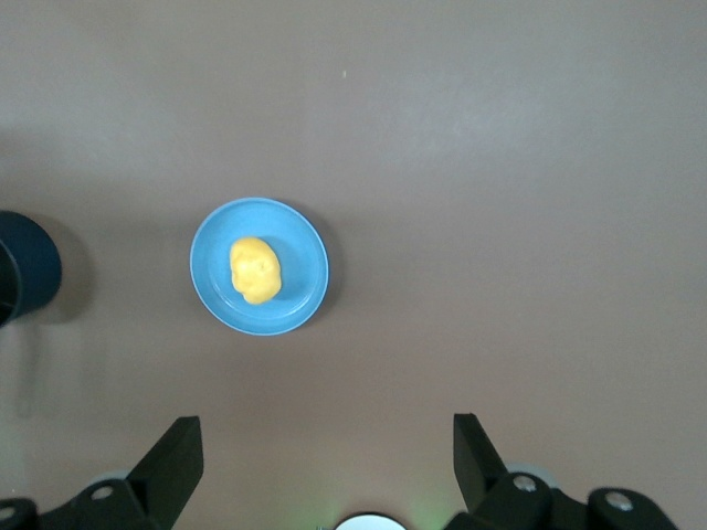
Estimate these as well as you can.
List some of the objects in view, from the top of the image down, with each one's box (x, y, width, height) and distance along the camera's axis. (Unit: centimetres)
blue plate: [190, 198, 138, 138], 59.3 cm
dark blue cup: [0, 211, 62, 116], 58.2 cm
yellow clay lump: [230, 237, 52, 68], 56.1 cm

